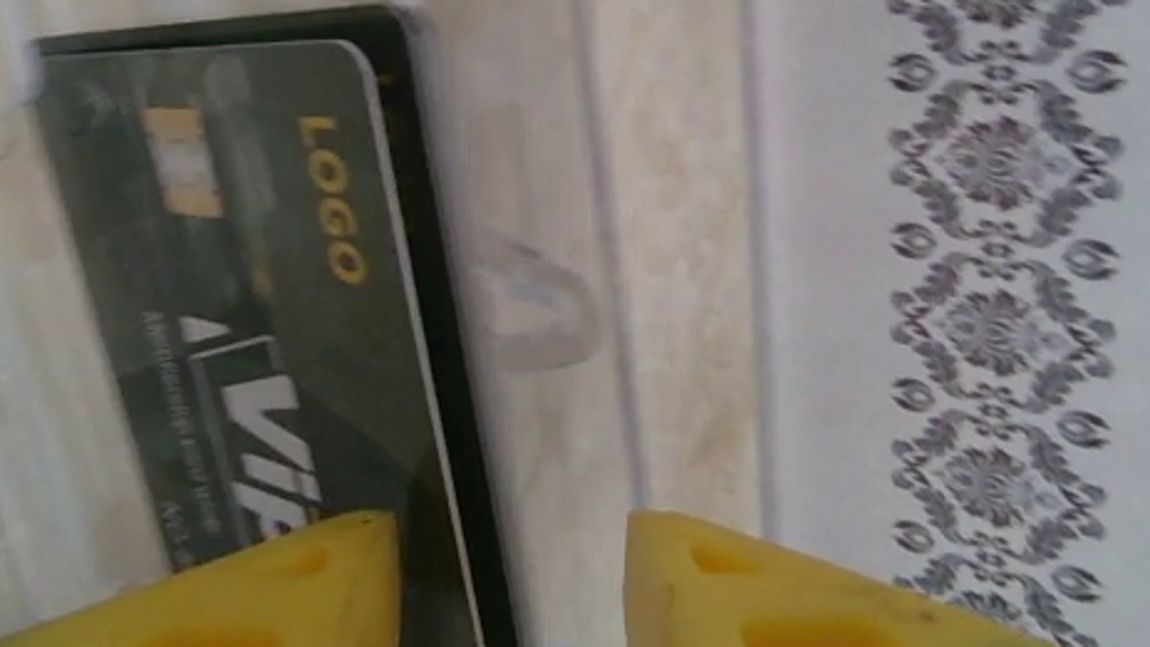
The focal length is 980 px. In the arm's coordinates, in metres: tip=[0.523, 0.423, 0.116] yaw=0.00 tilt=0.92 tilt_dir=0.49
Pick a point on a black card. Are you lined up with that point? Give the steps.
Black card: at (239, 303)
Spot straight below the gripper: (472, 541)
Error right in the picture: about -0.009 m
Error up in the picture: about 0.022 m
Picture right, in the arm's axes = (cos(yaw), sin(yaw)) = (cos(0.00), sin(0.00)) = (1.000, 0.000)
Picture up, in the arm's axes = (-sin(yaw), cos(yaw)) = (0.000, 1.000)
Move = error right * picture right + error up * picture up = -0.009 * (1.000, 0.000) + 0.022 * (0.000, 1.000) = (-0.009, 0.022) m
Target = tip + move = (0.523, 0.423) + (-0.009, 0.022) = (0.514, 0.445) m
Distance to move = sqrt((-0.009)^2 + 0.022^2) = 0.024 m
Lined up (within 0.02 m)? 0.024 >= 0.02, so no
